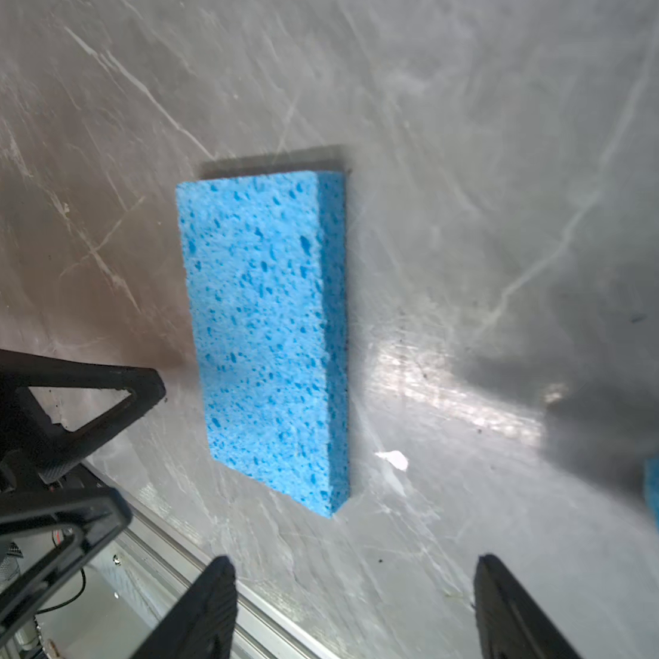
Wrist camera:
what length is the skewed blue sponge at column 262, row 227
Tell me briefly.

Estimated 4.7 inches.

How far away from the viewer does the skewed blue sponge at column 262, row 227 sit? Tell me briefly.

Approximately 5.7 inches.

